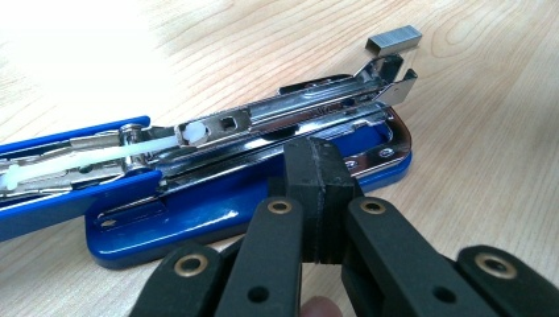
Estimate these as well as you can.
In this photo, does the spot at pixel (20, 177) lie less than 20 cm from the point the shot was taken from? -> yes
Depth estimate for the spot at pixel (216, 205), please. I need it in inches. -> around 4.1 in
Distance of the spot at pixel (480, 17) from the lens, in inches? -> around 8.5 in
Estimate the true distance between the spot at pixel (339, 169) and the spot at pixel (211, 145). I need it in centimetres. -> around 4.2 cm
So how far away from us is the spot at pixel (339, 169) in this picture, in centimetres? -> around 8.2 cm
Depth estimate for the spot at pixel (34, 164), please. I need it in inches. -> around 3.2 in
